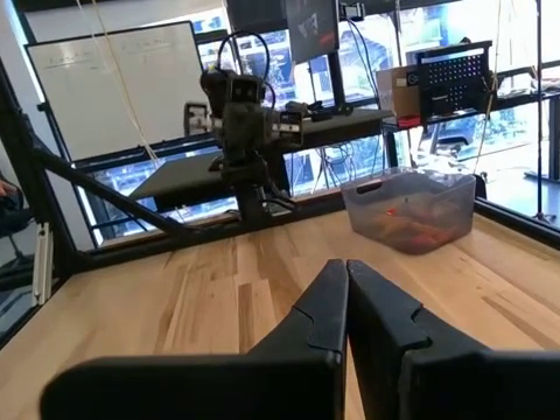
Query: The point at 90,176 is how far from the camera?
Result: 0.723 metres
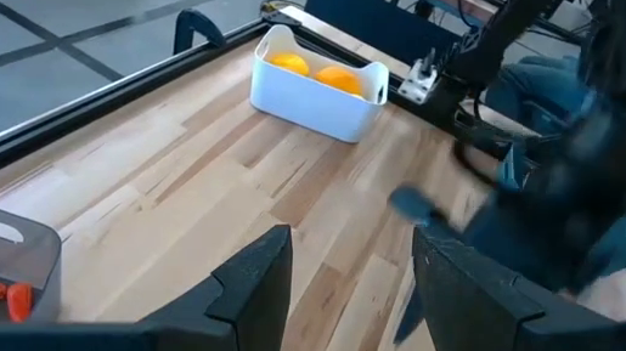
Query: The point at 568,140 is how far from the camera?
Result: 0.252 metres
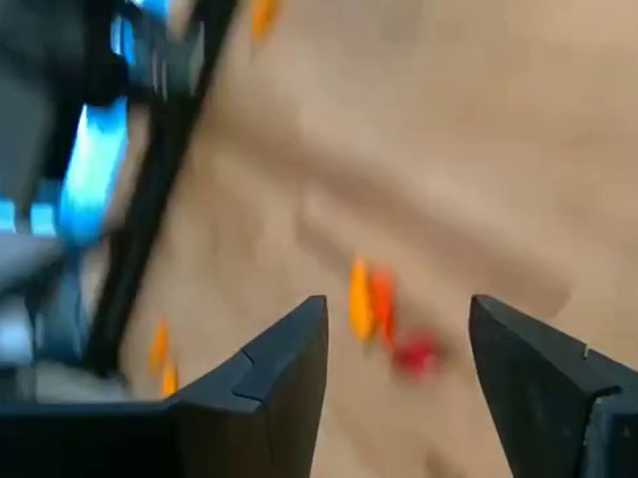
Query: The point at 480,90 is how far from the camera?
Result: 0.281 metres
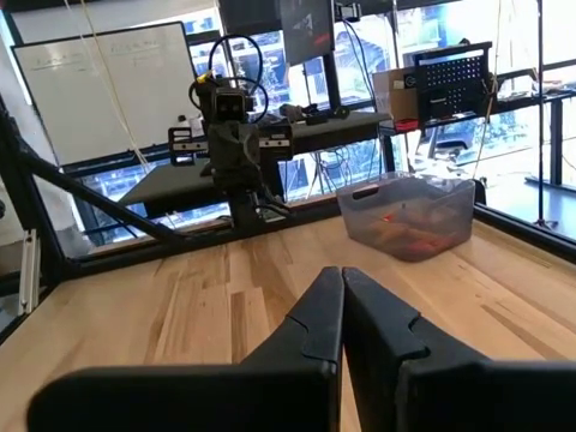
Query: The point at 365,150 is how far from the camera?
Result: 3.210 metres
